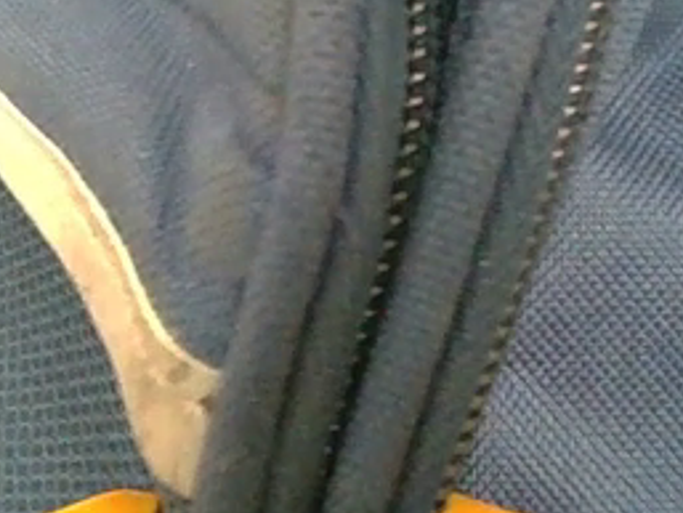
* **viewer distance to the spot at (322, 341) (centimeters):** 7
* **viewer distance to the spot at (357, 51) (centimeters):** 7
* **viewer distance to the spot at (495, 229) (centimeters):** 7
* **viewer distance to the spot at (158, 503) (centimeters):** 9
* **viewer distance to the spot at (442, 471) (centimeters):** 7
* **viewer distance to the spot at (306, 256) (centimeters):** 7
